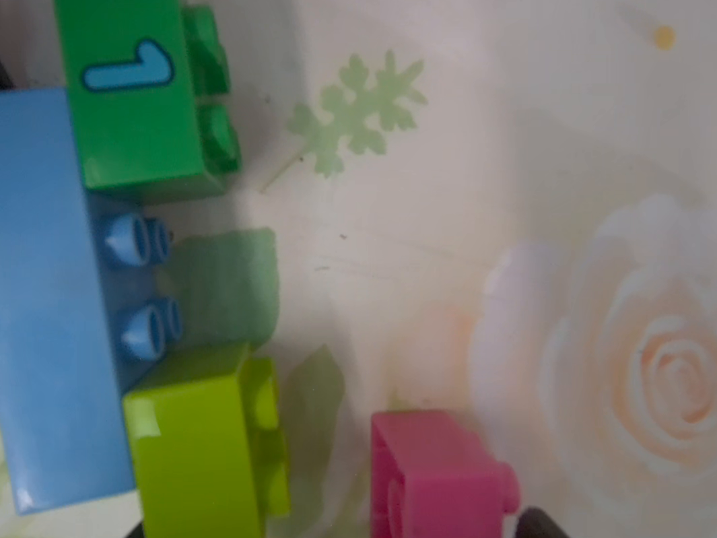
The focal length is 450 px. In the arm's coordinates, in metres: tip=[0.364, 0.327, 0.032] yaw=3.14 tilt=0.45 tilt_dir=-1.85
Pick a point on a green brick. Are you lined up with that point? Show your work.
Green brick: pixel (155, 137)
Going straight down, the gripper lands at: (336, 478)
Gap right in the image: about -0.035 m
Gap up in the image: about 0.072 m
Image right, in the arm's axes = (cos(yaw), sin(yaw)) = (cos(3.14), sin(3.14)) = (-1.000, 0.002)
Image up, in the arm's axes = (-sin(yaw), cos(yaw)) = (-0.002, -1.000)
Move = gap right * image right + gap up * image up = -0.035 * (-1.000, 0.002) + 0.072 * (-0.002, -1.000) = (0.035, -0.072) m
Target = tip + move = (0.364, 0.327) + (0.035, -0.072) = (0.399, 0.255) m
Distance to move = sqrt(0.035^2 + (-0.072)^2) = 0.080 m
Lined up (within 0.02 m)? 0.080 >= 0.02, so no
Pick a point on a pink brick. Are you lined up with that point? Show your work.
Pink brick: pixel (443, 498)
Going straight down, the gripper lands at: (336, 478)
Gap right in the image: about 0.016 m
Gap up in the image: about 0.012 m (measured in the arm's xy plane; from this camera angle, the point appears below the landing spot)
Image right, in the arm's axes = (cos(yaw), sin(yaw)) = (cos(3.14), sin(3.14)) = (-1.000, 0.002)
Image up, in the arm's axes = (-sin(yaw), cos(yaw)) = (-0.002, -1.000)
Move = gap right * image right + gap up * image up = 0.016 * (-1.000, 0.002) + 0.012 * (-0.002, -1.000) = (-0.016, -0.012) m
Target = tip + move = (0.364, 0.327) + (-0.016, -0.012) = (0.348, 0.315) m
Distance to move = sqrt((-0.016)^2 + (-0.012)^2) = 0.02000 m
Lined up (within 0.02 m)? 0.02000 >= 0.02, so no
